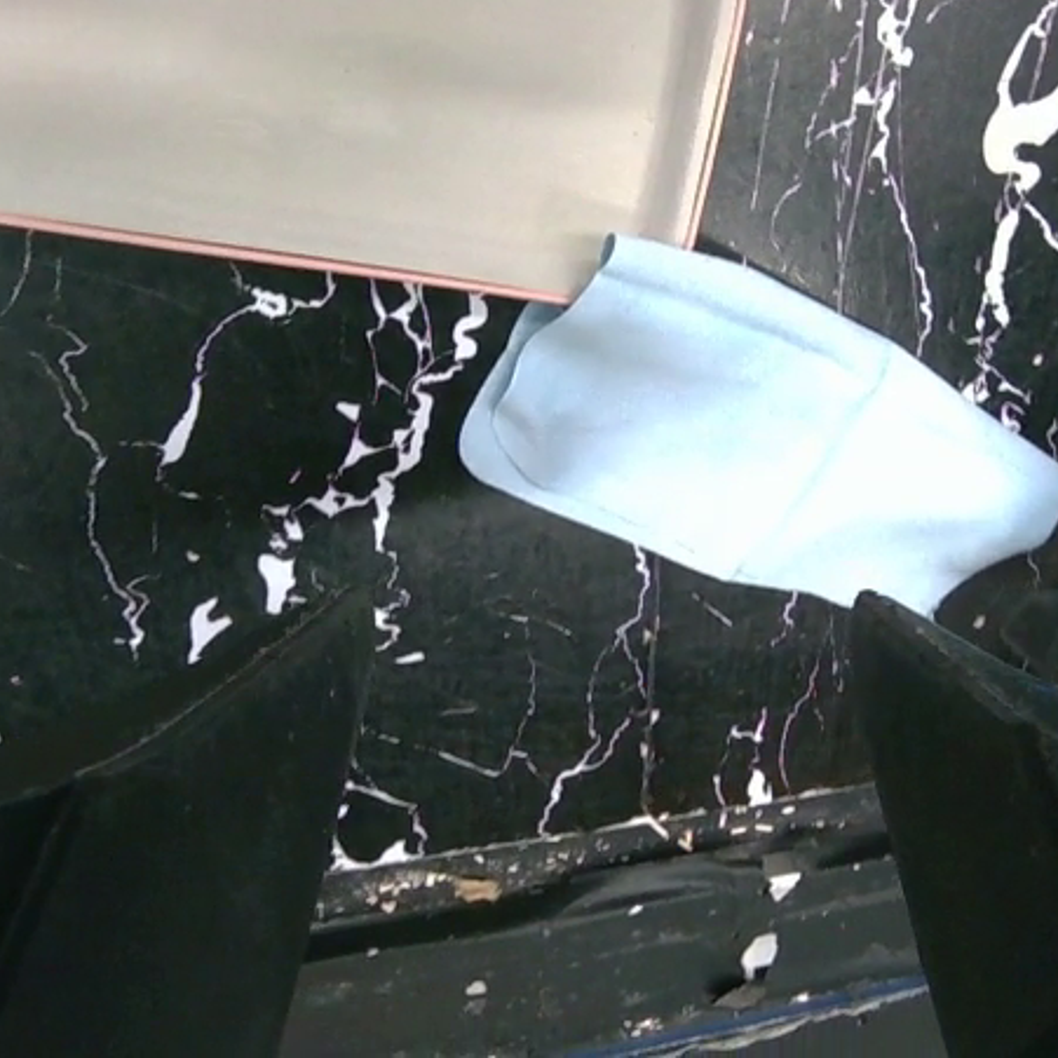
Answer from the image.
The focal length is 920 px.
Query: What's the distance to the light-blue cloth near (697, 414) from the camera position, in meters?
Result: 0.202 m
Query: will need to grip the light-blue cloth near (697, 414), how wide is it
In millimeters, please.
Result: 68 mm
